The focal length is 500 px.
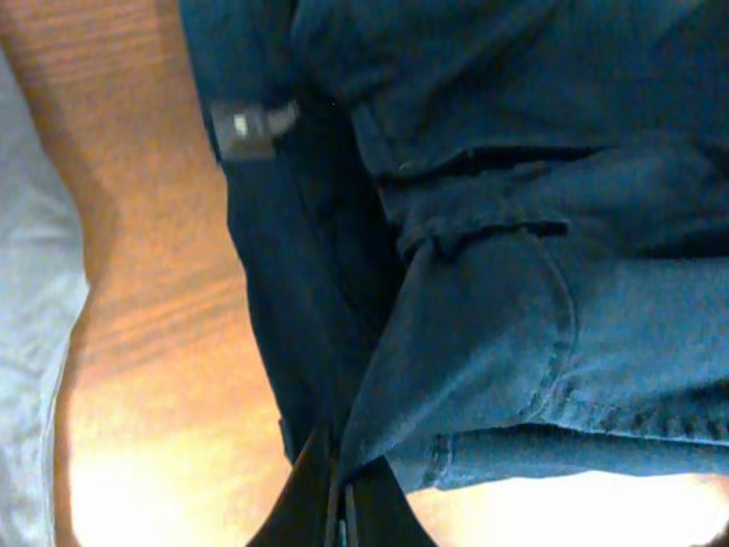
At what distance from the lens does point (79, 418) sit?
0.30 m

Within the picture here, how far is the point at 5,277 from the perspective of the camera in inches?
9.88

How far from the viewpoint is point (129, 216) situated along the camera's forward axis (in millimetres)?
291

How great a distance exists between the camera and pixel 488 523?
1.240 ft

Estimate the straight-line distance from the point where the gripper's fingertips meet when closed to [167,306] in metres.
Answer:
0.24

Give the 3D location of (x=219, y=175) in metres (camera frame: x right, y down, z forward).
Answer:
(-0.090, -0.060, 0.301)

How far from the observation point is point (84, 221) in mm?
285

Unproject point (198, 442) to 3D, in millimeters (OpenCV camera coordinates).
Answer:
(-109, 111, 317)

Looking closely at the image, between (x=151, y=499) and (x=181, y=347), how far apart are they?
103 mm

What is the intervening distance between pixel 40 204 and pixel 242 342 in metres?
0.14

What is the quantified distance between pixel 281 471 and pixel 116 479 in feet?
0.35

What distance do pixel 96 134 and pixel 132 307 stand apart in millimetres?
105

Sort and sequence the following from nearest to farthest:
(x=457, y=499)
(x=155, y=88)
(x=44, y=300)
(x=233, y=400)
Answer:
(x=44, y=300) → (x=155, y=88) → (x=233, y=400) → (x=457, y=499)

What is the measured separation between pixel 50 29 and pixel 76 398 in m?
0.22

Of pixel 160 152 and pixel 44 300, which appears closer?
pixel 44 300

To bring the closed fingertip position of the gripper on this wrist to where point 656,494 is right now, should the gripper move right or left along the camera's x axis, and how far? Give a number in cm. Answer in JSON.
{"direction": "right", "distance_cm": 24.6}

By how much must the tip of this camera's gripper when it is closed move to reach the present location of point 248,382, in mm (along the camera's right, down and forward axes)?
(-72, 37, 225)

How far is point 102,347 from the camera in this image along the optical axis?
0.29m

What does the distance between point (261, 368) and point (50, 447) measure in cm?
13.2

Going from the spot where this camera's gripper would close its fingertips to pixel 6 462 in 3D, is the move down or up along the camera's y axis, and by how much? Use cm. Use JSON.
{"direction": "down", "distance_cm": 7.3}

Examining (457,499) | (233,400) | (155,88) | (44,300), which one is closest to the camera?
(44,300)

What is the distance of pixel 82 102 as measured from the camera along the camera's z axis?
0.28m

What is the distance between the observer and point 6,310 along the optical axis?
25.4 cm

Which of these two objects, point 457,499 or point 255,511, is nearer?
point 255,511

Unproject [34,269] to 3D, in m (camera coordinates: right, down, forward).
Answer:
(-0.177, -0.002, 0.255)

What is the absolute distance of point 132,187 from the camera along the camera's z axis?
0.949ft

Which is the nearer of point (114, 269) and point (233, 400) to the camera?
point (114, 269)
